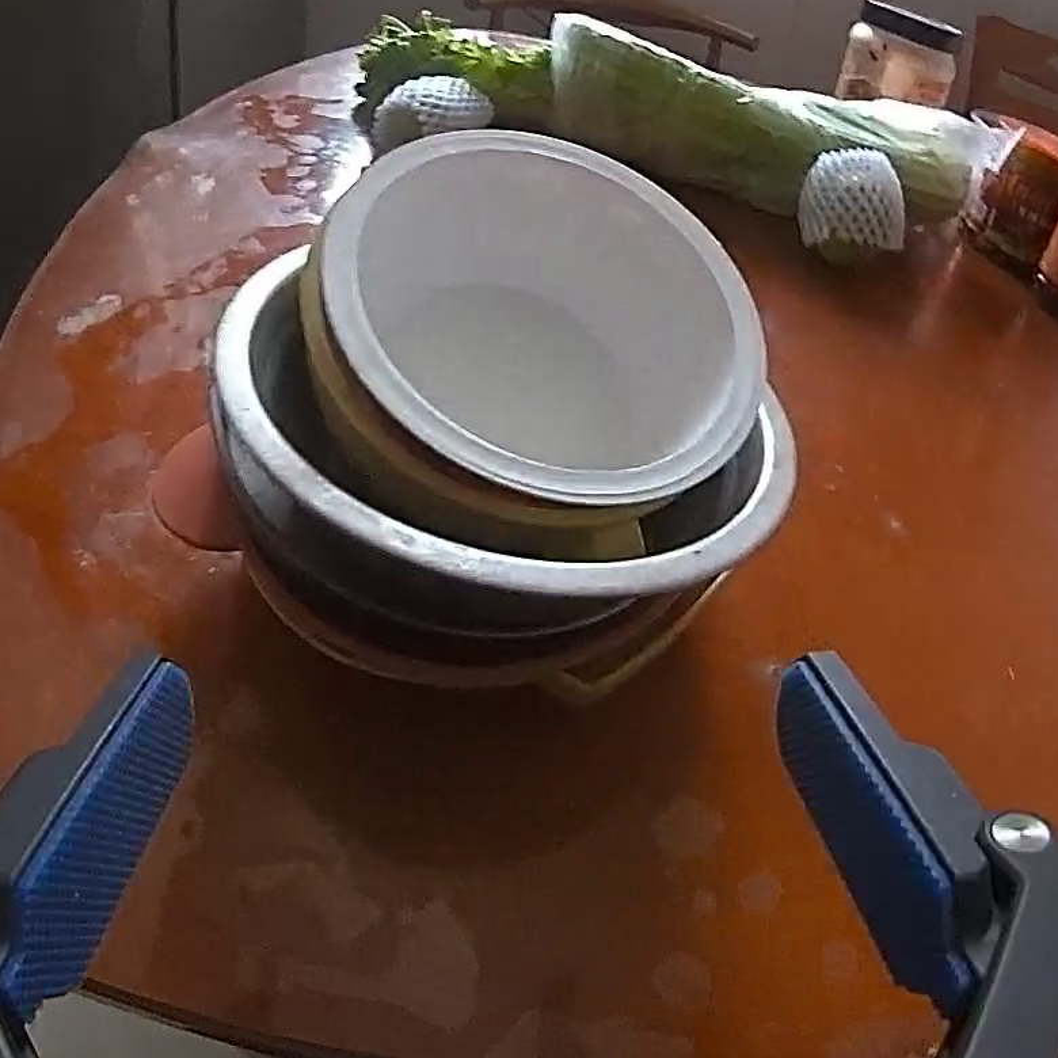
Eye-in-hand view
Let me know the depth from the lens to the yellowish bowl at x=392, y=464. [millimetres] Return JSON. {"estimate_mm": 173}
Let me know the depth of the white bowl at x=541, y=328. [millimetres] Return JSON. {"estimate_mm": 241}
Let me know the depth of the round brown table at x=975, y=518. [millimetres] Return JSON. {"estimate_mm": 298}
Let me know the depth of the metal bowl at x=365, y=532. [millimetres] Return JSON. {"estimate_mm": 151}
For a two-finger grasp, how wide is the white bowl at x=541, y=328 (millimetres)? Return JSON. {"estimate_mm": 108}
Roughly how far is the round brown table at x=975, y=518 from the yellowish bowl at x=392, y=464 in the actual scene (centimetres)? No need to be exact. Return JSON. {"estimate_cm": 25}
